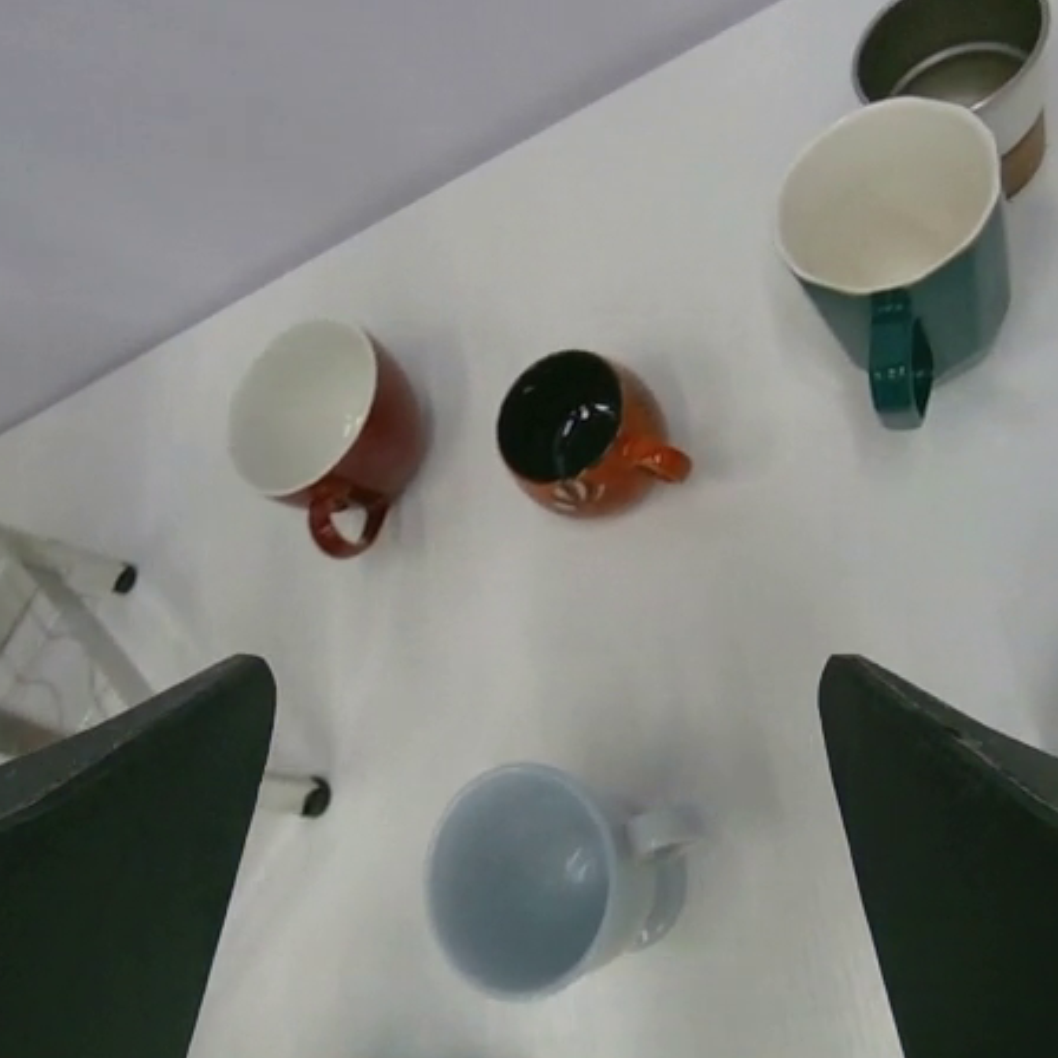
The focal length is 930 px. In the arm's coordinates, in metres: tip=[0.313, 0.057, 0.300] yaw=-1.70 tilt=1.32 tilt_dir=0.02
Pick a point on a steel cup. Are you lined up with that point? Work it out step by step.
Steel cup: at (957, 46)
Going straight down, the gripper lands at: (892, 837)
Gap right in the picture ≈ 0.088 m
Gap up in the picture ≈ 0.326 m
Picture right, in the arm's axes = (cos(yaw), sin(yaw)) = (cos(-1.70), sin(-1.70)) = (-0.129, -0.992)
Picture up, in the arm's axes = (-sin(yaw), cos(yaw)) = (0.992, -0.129)
Move = gap right * picture right + gap up * picture up = 0.088 * (-0.129, -0.992) + 0.326 * (0.992, -0.129) = (0.312, -0.129) m
Goal = tip + move = (0.313, 0.057) + (0.312, -0.129) = (0.625, -0.072) m
Length of the move = sqrt(0.312^2 + (-0.129)^2) = 0.338 m
Lined up (within 0.02 m)? 0.338 >= 0.02, so no
